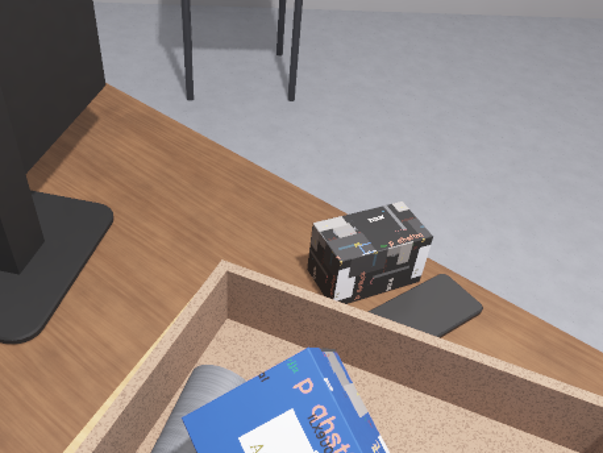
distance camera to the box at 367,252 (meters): 0.63
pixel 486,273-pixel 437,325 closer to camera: pixel 437,325
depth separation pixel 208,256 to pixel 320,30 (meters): 2.14
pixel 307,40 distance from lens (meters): 2.76
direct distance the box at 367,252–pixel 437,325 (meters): 0.11
